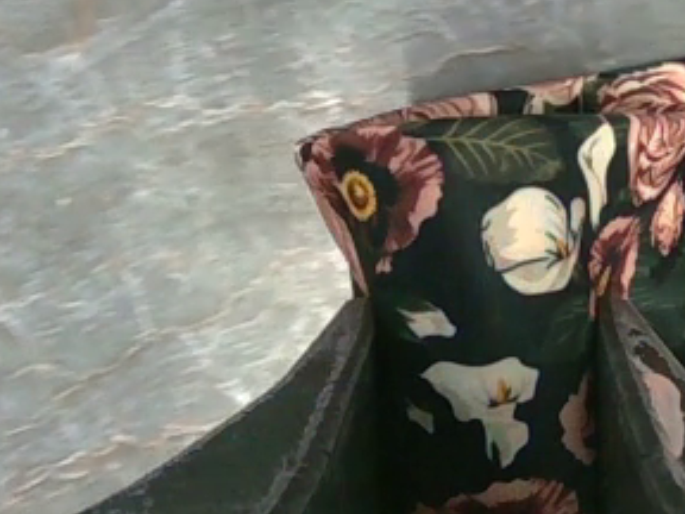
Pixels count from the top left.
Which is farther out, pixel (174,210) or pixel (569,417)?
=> That would be pixel (174,210).
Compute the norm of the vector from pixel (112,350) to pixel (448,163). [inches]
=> ~4.3 in
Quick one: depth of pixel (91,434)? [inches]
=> Pixel (91,434) sits about 8.3 in away.
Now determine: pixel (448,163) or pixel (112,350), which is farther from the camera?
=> That would be pixel (112,350).
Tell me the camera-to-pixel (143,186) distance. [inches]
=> Around 7.9 in.
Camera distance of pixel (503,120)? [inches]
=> About 4.8 in from the camera.
